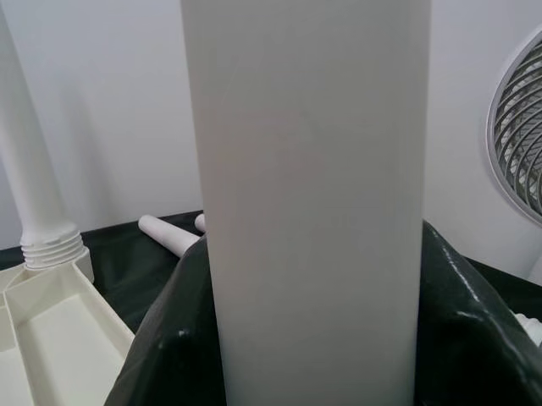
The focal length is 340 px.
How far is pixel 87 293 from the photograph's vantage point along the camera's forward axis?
0.961ft

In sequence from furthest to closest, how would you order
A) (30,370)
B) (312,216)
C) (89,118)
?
(89,118), (30,370), (312,216)

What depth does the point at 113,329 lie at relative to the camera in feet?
0.795

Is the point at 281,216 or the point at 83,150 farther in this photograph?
the point at 83,150

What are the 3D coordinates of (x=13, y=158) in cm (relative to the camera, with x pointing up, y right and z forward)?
(3.5, -22.8, 30.2)

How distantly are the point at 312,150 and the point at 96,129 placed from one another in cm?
53.2

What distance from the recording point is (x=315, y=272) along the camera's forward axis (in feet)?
0.179

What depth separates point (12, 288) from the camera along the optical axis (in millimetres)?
285

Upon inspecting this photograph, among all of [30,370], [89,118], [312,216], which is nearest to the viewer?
[312,216]

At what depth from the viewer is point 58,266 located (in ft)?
1.010

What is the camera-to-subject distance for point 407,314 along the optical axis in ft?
0.188

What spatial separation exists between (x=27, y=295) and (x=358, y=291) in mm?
326

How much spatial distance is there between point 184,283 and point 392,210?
0.038 meters

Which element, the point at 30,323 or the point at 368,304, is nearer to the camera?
the point at 368,304

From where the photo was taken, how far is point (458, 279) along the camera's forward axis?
0.058 m

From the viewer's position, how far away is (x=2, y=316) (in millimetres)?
268

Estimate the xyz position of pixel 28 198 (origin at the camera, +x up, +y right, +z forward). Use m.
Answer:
(0.000, -0.223, 0.313)

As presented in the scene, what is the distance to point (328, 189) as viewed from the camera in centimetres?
5.4

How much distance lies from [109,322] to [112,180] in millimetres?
325

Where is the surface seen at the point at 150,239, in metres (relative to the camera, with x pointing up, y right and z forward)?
(-0.059, -0.173, 0.489)

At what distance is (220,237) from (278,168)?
15 mm

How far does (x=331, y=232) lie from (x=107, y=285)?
14.11 inches

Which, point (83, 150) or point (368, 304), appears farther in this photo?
point (83, 150)
